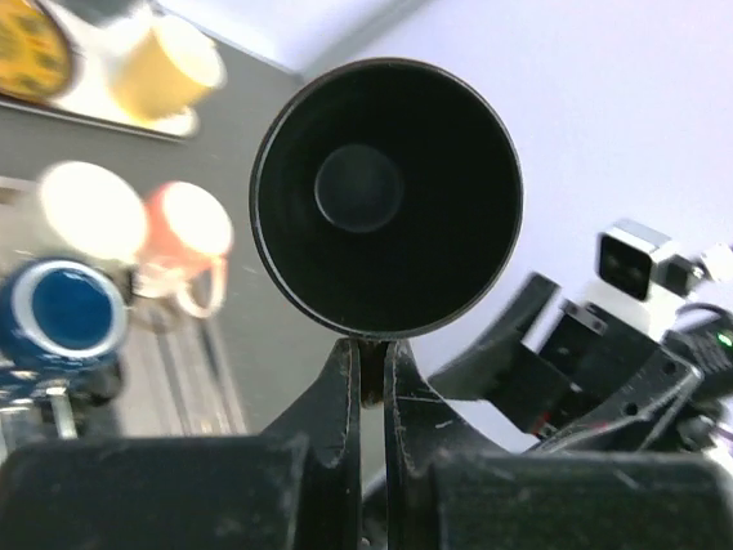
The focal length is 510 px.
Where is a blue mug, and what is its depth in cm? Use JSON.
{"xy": [52, 325], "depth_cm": 32.2}
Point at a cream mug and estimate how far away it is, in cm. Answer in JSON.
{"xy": [80, 213], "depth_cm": 36.9}
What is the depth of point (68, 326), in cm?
33.2
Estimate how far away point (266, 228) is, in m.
0.117
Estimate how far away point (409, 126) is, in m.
0.135
